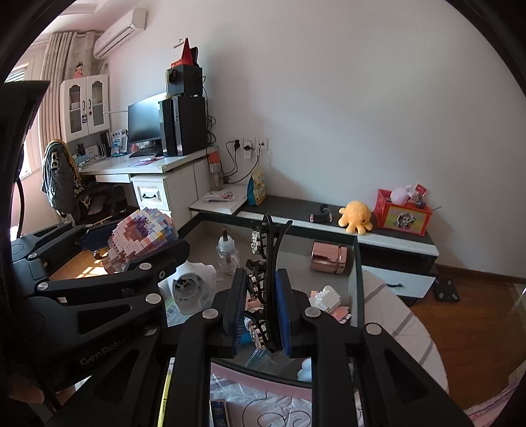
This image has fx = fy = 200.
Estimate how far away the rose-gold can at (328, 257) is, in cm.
30.0
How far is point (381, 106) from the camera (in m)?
0.847
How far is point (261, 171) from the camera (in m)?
1.245
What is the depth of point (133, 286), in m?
0.087
